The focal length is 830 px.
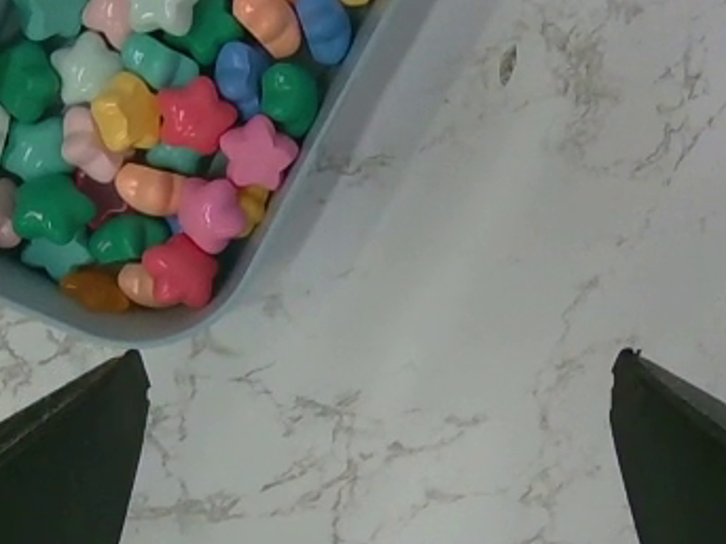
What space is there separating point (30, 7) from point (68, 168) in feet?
0.162

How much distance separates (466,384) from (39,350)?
15.8cm

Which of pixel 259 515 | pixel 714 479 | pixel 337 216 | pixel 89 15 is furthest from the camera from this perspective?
pixel 259 515

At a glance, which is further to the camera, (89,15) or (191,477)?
(191,477)

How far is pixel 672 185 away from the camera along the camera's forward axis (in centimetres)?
31.9

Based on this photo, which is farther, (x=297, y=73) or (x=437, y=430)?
(x=437, y=430)

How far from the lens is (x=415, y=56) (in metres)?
0.288

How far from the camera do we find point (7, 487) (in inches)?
3.84

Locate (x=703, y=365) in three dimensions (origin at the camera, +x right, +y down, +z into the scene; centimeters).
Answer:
(14.3, 3.9, 34.4)

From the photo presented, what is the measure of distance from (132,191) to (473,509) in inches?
7.43

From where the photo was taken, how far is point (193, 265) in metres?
0.259

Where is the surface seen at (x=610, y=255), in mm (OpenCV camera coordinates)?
(97, -7, 322)

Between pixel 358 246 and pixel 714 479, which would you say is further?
pixel 358 246

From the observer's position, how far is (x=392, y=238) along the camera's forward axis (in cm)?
30.4

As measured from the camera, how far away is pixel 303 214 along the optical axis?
29.6cm

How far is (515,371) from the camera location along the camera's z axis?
32.8 centimetres

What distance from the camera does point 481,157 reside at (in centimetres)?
30.2

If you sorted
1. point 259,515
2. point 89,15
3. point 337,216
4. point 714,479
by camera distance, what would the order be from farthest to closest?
point 259,515 → point 337,216 → point 89,15 → point 714,479

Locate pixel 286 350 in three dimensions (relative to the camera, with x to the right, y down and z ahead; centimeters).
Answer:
(-2.8, 2.9, 30.8)

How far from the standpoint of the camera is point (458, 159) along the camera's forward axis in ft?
0.987

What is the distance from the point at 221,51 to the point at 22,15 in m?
0.058

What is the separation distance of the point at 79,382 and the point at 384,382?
7.79 inches

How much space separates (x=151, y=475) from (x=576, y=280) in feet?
0.586
